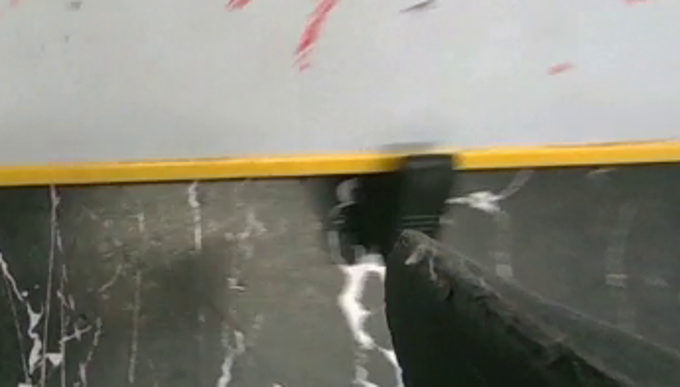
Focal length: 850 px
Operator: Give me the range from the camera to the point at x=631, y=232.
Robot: 26.4 cm.
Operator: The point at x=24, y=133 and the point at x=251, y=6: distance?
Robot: 5.6 cm.
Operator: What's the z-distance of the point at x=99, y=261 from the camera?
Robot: 21.3 cm.
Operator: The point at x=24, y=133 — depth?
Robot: 17.5 cm.
